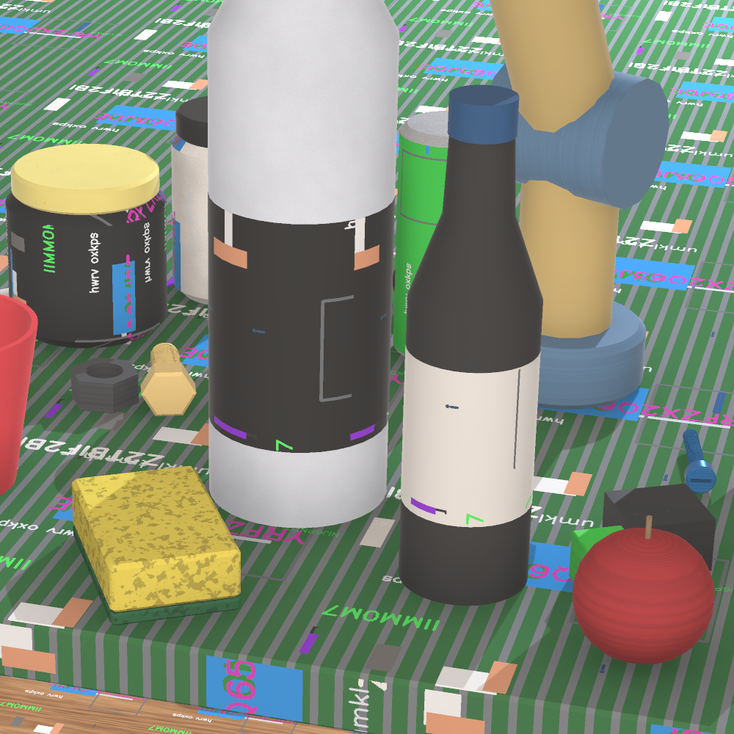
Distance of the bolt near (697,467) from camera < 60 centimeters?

no

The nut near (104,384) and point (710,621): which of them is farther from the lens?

nut near (104,384)

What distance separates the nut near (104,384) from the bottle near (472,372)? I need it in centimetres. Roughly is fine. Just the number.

29

